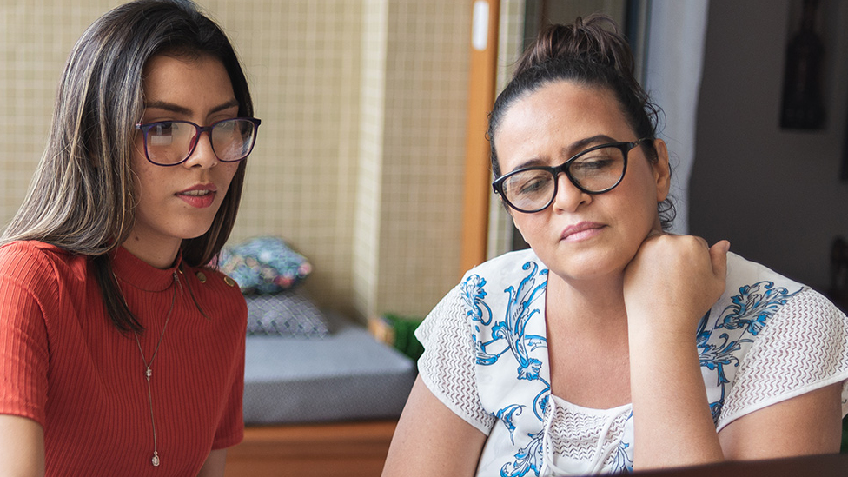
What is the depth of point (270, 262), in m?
4.027
